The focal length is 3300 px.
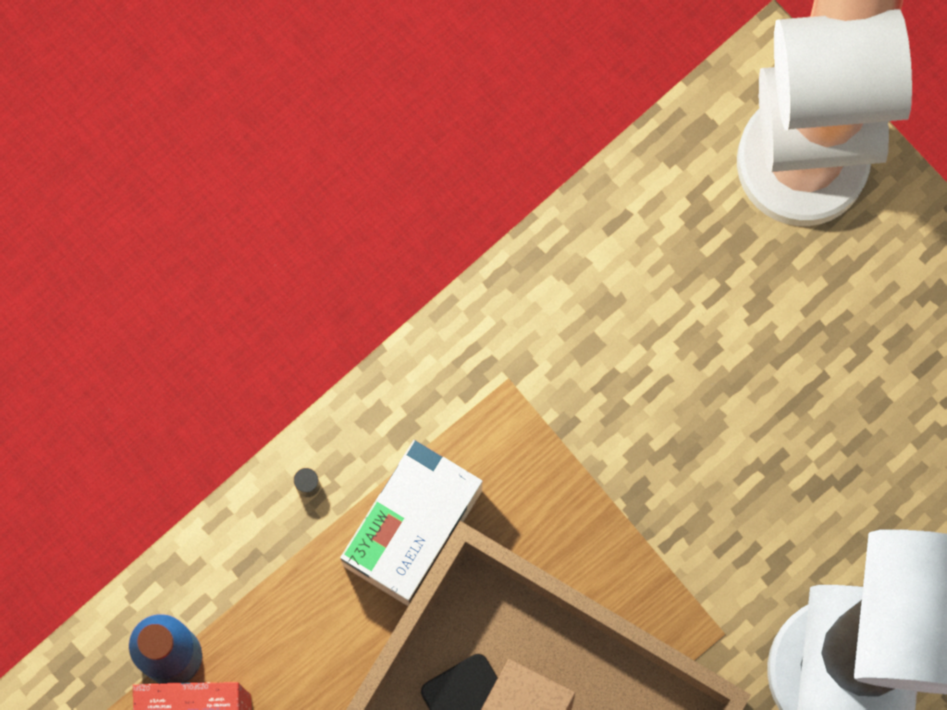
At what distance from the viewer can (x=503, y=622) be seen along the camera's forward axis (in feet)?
9.83

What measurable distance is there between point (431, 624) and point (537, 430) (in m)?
0.20

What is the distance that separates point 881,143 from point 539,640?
21.58 inches

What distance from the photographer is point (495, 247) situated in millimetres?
3057

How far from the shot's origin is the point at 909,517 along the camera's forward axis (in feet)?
9.89

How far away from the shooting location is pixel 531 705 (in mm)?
2915

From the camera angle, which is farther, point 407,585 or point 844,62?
point 407,585

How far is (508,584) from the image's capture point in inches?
118.16

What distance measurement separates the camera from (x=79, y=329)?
3840mm

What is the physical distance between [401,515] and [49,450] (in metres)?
0.97

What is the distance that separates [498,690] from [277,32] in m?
1.22

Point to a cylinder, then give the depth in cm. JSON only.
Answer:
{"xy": [306, 482], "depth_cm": 298.3}

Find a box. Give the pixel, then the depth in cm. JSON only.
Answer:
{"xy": [412, 522], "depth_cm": 294.2}

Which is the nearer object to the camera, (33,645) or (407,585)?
(407,585)

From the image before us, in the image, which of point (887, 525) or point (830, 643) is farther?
point (887, 525)

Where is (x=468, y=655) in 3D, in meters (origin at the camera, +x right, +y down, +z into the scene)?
(-0.005, 0.273, 2.990)

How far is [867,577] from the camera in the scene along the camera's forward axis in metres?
2.40

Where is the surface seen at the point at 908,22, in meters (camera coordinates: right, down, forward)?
(0.515, -0.393, 3.901)

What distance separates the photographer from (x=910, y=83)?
2694 mm
